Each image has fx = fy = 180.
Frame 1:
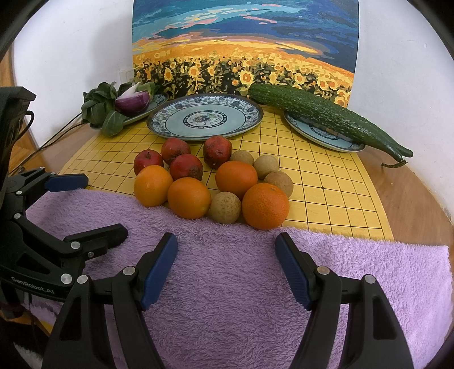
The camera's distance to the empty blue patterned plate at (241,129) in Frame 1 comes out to 21.3 centimetres.
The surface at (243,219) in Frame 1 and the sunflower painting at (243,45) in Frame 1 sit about 31.8 centimetres from each other.
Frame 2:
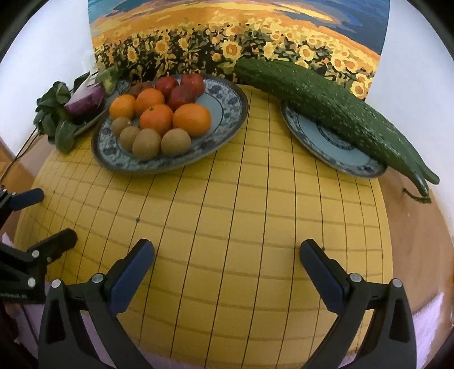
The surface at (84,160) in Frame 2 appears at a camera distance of 15.2 centimetres.
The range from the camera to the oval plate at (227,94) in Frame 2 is 18.6 centimetres.
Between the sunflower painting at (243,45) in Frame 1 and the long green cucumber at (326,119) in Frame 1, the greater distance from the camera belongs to the sunflower painting.
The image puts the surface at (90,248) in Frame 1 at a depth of 8.3 centimetres.
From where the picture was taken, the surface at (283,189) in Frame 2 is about 13.5 centimetres away.
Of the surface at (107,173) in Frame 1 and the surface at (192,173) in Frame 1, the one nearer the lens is the surface at (192,173) in Frame 1.
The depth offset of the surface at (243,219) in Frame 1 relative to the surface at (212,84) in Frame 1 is -18.0 centimetres.
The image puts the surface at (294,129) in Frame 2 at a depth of 15.5 centimetres.
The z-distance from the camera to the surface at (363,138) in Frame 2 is 13.0 centimetres.
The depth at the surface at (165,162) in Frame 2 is 13.5 centimetres.
